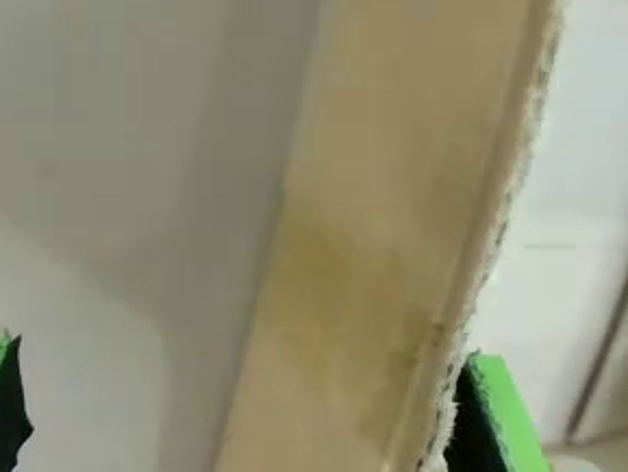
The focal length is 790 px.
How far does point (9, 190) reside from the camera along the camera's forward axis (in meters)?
0.245

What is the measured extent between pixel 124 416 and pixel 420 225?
16.5 cm

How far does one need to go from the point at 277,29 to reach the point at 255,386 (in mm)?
132

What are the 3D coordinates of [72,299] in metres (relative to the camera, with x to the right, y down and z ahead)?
(-0.085, 0.023, 0.271)

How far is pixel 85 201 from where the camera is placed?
25.9 centimetres

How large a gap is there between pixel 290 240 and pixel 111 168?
6.6 centimetres

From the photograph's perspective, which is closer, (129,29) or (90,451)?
(129,29)

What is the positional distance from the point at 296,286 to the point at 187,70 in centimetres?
8.1

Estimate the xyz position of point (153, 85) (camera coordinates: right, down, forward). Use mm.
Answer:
(-53, -50, 255)

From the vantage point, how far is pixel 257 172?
0.941 ft

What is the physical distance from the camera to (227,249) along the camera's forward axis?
29.3 centimetres

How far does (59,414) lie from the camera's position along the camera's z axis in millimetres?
286

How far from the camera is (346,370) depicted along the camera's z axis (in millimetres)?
222

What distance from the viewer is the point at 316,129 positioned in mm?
268

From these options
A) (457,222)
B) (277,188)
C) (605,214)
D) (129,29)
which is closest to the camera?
(457,222)

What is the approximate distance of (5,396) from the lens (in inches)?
4.94

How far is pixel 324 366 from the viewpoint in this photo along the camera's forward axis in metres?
0.232

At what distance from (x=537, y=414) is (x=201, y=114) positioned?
27.2cm

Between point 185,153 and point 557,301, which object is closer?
point 185,153

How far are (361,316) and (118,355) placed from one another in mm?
115

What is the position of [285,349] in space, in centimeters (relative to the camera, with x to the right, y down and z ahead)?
(-0.9, 3.8, 26.1)

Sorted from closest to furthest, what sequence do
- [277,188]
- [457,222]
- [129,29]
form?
[457,222] → [129,29] → [277,188]
